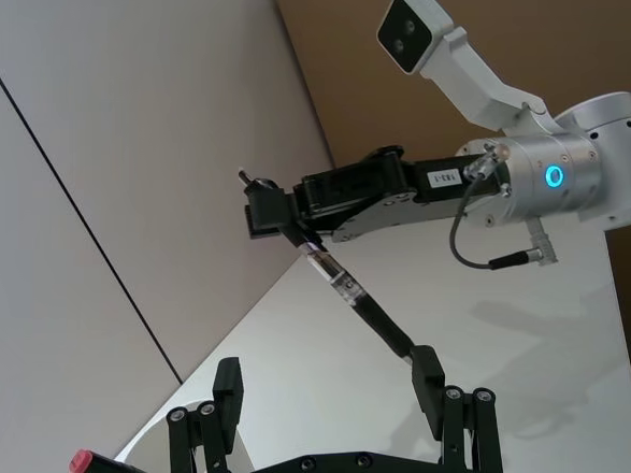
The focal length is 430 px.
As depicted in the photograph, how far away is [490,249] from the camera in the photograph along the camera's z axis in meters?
0.65

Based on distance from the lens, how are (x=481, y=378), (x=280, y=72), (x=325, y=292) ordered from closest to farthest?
1. (x=481, y=378)
2. (x=325, y=292)
3. (x=280, y=72)

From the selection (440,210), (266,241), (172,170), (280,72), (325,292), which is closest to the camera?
(440,210)

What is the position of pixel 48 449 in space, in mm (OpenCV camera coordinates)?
(-279, 223, 441)

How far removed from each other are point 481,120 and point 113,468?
1.102 feet

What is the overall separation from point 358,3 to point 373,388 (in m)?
0.64

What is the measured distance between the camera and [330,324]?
0.60 metres

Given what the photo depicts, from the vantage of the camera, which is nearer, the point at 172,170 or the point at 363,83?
the point at 172,170

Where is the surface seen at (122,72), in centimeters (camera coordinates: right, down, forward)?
(-25.4, -21.5, 54.2)

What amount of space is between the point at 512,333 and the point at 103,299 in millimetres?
471

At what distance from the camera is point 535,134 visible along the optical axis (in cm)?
27.6

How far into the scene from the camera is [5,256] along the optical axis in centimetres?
42.0

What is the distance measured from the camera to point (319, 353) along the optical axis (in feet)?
1.78

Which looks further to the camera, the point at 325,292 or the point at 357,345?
the point at 325,292

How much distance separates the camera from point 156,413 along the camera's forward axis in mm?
546

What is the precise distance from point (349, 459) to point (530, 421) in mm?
313

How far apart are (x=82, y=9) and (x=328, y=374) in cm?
53.3

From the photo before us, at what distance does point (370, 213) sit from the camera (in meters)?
0.22

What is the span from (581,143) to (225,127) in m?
0.54

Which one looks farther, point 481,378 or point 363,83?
point 363,83

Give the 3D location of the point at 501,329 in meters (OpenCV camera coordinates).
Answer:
(0.210, 0.105, 0.481)

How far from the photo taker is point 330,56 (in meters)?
0.81

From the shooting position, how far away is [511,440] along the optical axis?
0.36 m
